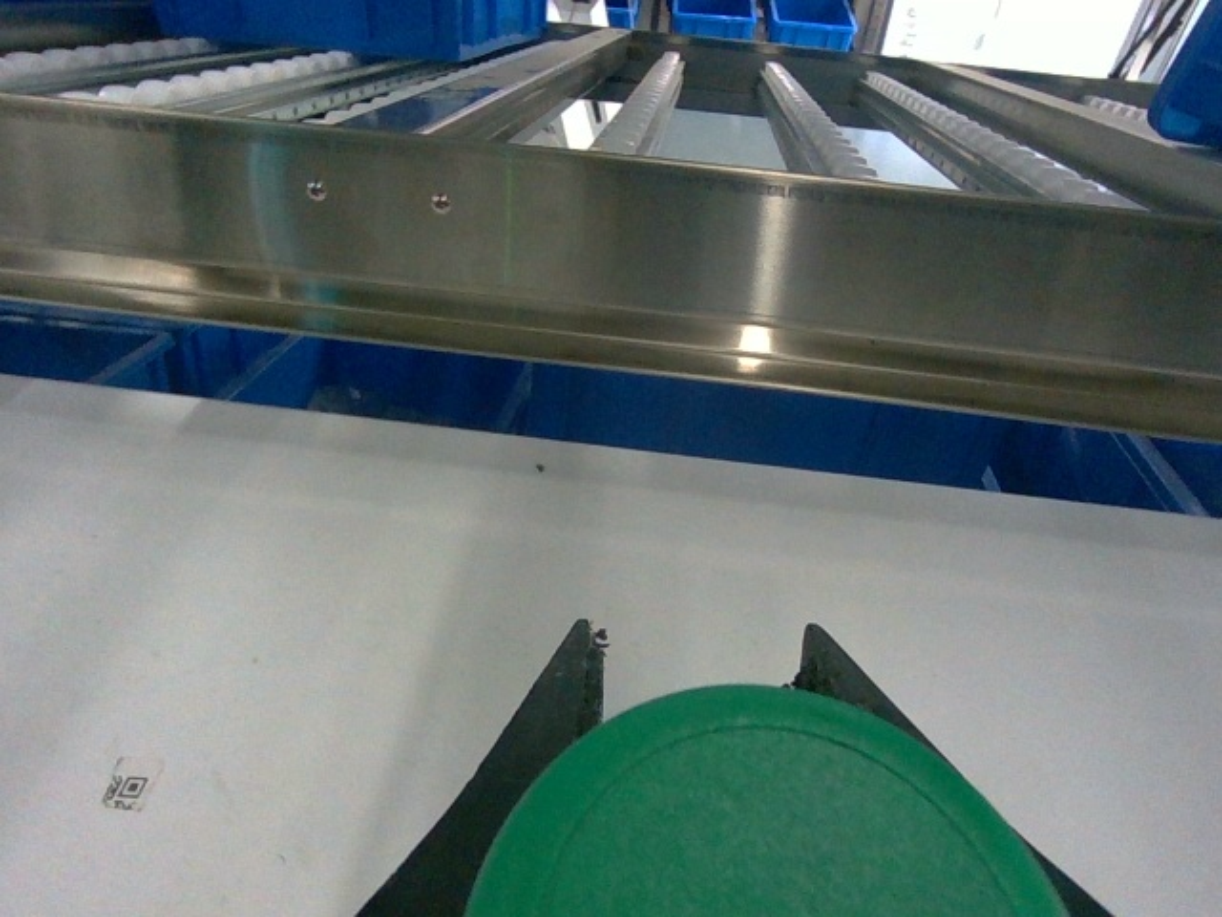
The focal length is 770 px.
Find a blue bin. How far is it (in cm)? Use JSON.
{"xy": [434, 29], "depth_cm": 76.6}
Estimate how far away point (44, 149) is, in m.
0.34
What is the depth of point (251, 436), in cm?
44.1
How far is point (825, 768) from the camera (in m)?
0.08
